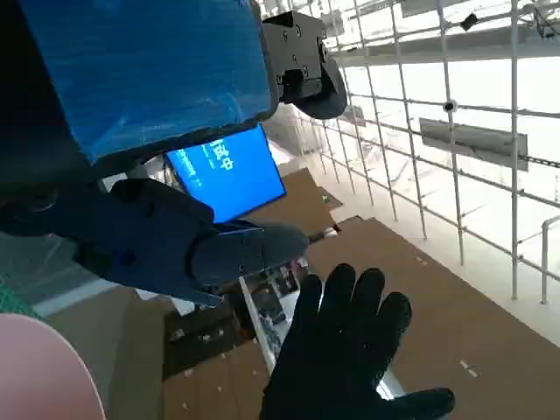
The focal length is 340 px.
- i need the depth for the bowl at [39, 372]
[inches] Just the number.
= 11.9
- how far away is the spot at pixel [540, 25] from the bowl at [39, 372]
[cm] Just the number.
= 289.2
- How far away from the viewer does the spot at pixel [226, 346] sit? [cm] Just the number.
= 293.0
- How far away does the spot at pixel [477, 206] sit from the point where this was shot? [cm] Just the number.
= 324.6
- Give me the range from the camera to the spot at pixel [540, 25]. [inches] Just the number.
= 83.4
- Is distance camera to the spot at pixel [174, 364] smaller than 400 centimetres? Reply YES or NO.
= YES.
